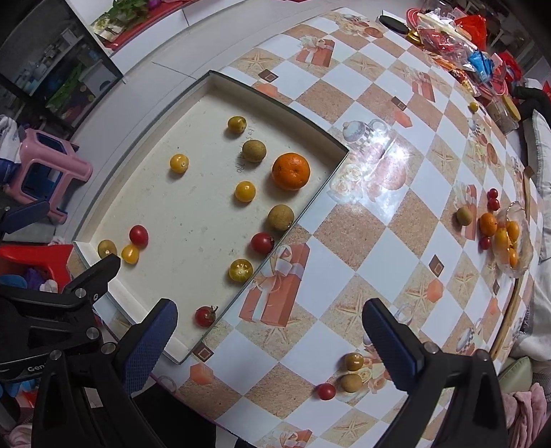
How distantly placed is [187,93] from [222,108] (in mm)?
53

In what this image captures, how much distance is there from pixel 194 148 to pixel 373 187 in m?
0.224

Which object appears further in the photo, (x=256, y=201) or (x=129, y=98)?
(x=129, y=98)

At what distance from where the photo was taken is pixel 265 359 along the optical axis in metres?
0.216

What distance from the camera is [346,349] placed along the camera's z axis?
0.711ft

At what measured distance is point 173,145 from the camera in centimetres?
25.0

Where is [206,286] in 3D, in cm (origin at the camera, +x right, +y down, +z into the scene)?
(-7.5, 6.7, 22.5)

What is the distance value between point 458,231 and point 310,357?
0.885 feet

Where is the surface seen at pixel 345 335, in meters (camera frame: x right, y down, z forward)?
(0.081, 0.125, 0.220)

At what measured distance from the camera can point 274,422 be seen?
0.197 meters

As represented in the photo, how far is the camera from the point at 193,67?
97.0cm

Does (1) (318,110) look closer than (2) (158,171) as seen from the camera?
No

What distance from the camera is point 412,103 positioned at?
0.276m

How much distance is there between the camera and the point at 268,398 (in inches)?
8.08

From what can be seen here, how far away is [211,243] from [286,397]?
20.7 centimetres

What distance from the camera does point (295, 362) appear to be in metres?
0.215

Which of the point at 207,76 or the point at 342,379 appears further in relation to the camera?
the point at 207,76

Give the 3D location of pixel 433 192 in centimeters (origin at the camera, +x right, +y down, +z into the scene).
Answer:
(22.0, -4.7, 24.9)

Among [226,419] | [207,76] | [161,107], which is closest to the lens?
[226,419]

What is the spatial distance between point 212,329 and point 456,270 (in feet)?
1.097

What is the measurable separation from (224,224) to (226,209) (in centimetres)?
1.7

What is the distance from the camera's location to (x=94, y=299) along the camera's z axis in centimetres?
9.4

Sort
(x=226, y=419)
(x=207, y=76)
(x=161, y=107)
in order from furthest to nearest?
(x=161, y=107), (x=207, y=76), (x=226, y=419)
